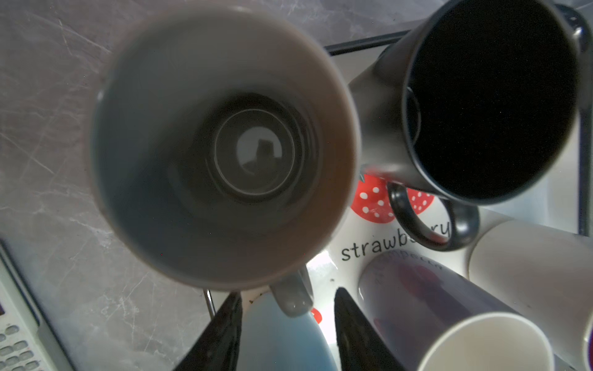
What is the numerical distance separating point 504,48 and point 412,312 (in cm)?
14.4

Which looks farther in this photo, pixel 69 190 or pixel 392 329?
pixel 69 190

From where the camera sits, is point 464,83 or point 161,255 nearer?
point 161,255

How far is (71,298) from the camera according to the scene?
0.181 meters

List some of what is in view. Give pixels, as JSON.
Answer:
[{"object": "grey mug", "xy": [225, 144]}]

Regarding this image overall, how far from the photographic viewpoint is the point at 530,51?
0.307 feet

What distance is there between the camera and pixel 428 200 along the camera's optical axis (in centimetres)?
19.5

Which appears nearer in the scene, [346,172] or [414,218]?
[346,172]

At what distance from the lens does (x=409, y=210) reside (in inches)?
6.36

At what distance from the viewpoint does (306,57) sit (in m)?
0.063

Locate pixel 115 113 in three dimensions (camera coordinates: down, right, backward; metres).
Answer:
(-0.019, -0.051, -0.061)

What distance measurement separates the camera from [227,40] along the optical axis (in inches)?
2.68

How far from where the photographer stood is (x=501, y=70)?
0.106 metres

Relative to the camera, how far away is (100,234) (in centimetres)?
17.6

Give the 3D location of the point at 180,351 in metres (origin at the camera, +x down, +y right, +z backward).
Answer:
(0.150, -0.102, -0.196)

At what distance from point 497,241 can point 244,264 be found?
0.235 meters

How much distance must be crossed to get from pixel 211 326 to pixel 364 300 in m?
0.154

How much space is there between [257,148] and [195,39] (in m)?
0.099
